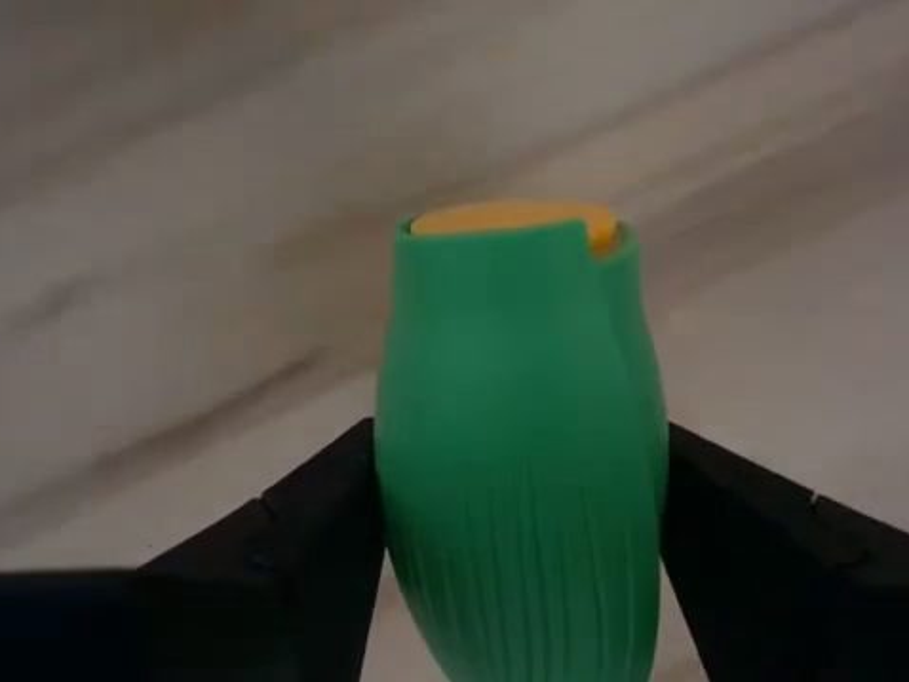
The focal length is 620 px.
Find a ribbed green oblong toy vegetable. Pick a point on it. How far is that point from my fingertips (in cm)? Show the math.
Where the fingertips would meet: at (518, 455), depth ≈ 11.0 cm
Ribbed green oblong toy vegetable: at (522, 426), depth ≈ 7.5 cm
Ahead = object depth - fingertip depth = 7.5 - 11.0 = -3.5 cm
Right of the fingertips ≈ -0.3 cm
Down from the fingertips ≈ -1.0 cm
Total distance = sqrt(ahead^2 + right^2 + down^2) = sqrt((-3.5)^2 + (-0.3)^2 + (-1.0)^2) = 3.7 cm
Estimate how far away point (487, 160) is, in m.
0.153
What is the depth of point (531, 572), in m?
0.078
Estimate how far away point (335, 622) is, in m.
0.074
